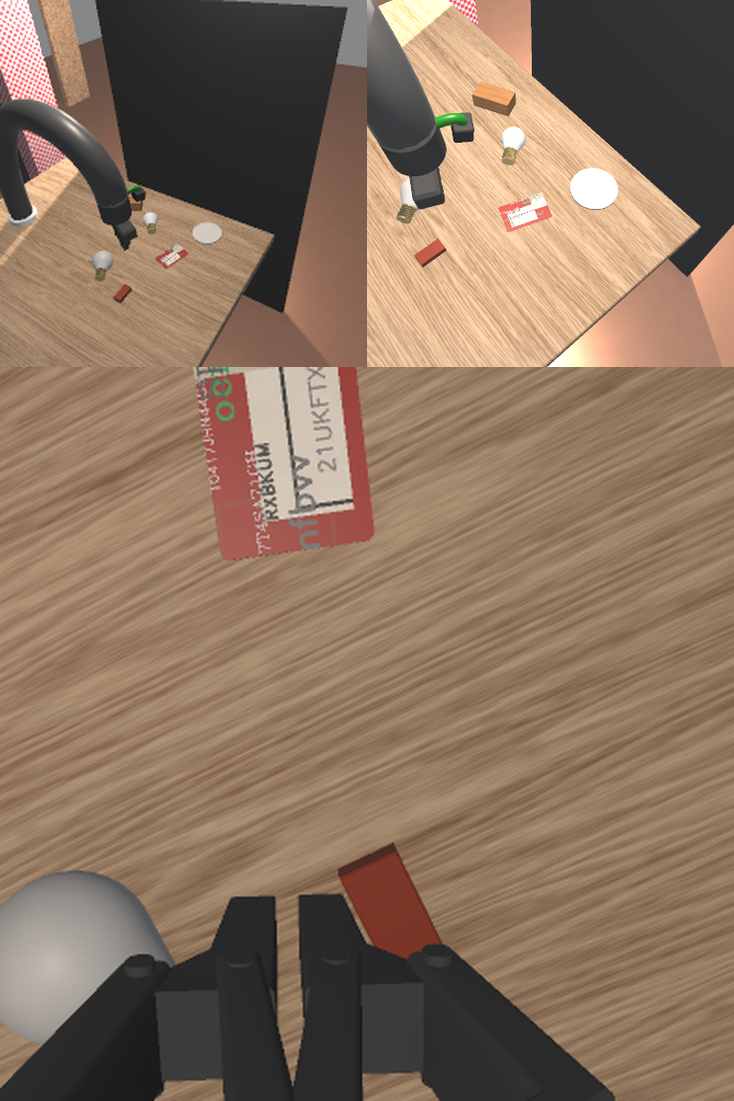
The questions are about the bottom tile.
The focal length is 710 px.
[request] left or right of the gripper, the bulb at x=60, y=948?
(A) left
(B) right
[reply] A
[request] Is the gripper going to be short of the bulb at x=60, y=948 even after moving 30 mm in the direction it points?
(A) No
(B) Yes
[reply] B
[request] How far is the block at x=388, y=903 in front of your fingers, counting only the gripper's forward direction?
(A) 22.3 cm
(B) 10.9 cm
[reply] B
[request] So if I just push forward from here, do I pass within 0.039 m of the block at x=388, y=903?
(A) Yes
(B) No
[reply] B
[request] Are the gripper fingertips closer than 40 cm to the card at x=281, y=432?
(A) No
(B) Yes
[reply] B
